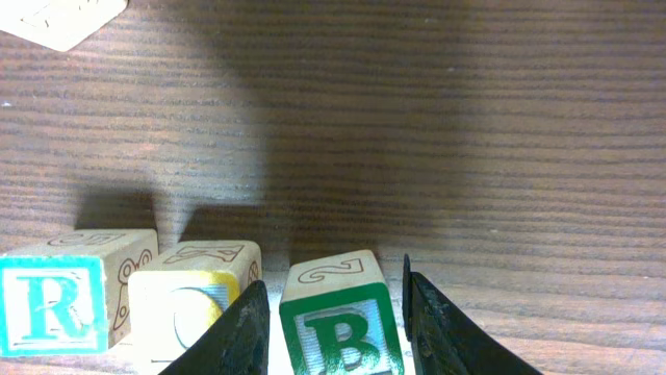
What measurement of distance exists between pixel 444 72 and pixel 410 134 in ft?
0.078

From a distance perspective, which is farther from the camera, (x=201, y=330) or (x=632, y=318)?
(x=632, y=318)

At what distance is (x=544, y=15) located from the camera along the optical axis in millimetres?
112

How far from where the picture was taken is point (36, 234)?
0.118 m

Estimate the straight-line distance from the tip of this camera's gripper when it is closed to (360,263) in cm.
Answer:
1.7

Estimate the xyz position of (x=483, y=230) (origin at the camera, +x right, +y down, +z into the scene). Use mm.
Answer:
(54, 16, 119)

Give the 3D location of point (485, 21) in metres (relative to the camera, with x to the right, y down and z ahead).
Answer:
(0.052, -0.055, 0.112)

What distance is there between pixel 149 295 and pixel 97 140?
0.198ft

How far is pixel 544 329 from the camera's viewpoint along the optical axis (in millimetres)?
123

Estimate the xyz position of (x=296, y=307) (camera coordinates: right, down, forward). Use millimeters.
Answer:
(-8, 30, 82)

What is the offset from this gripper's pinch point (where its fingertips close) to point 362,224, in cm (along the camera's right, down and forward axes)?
(1.2, -2.1, 2.4)

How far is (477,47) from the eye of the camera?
0.113 m

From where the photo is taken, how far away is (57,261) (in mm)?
88

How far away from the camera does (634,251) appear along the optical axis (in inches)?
4.75

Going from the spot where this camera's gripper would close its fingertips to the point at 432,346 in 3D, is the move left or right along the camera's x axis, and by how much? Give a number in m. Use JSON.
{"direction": "right", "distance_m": 0.023}

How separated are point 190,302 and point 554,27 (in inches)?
5.62

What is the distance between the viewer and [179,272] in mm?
91

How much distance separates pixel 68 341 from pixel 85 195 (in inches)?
1.93

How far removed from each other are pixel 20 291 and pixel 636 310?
19.8 cm

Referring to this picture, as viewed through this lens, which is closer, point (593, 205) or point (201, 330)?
point (201, 330)

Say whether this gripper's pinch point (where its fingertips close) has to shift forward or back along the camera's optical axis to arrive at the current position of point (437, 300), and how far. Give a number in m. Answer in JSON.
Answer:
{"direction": "back", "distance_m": 0.017}

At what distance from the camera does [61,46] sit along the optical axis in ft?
0.353

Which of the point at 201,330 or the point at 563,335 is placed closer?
the point at 201,330

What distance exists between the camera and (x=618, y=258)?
121 millimetres

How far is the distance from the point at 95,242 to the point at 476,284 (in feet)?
0.416
